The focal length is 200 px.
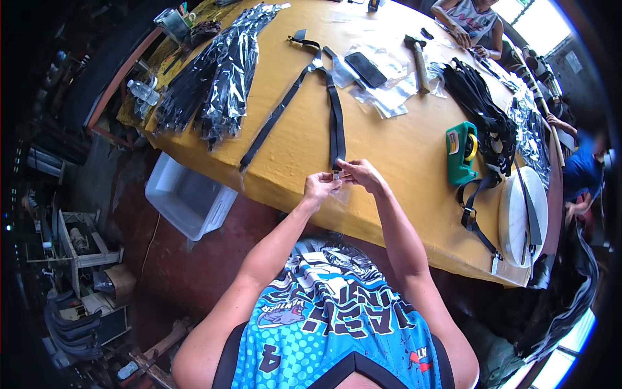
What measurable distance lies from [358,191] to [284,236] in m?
0.253

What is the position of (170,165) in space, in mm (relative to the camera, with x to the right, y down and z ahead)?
(-947, -223, 1058)

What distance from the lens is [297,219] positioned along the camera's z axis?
432 millimetres

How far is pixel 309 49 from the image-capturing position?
59.1 cm

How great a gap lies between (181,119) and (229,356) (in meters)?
0.723

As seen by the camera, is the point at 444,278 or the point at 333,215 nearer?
the point at 333,215

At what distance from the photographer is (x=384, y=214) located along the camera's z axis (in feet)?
1.380

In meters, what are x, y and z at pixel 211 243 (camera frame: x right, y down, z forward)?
(-0.743, 0.318, 1.281)

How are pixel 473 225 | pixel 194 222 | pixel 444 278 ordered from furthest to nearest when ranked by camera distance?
pixel 444 278
pixel 194 222
pixel 473 225

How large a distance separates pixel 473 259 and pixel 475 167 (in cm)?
34.3

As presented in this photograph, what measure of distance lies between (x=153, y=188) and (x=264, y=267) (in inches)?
44.21

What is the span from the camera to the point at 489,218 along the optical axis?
20.78 inches

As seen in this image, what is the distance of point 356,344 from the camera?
17.3cm

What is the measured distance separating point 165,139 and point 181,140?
10.0 centimetres

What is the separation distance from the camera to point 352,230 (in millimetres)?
607

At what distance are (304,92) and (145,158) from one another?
5.117 ft

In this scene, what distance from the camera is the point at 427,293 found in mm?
271

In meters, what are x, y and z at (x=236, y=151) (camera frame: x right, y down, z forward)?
(-0.240, -0.147, 0.572)

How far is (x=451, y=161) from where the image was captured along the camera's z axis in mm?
528

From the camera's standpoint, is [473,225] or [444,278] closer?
[473,225]

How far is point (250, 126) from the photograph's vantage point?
57.8cm

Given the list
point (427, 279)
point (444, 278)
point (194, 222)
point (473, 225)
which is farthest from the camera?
point (444, 278)

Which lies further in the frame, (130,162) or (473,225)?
(130,162)
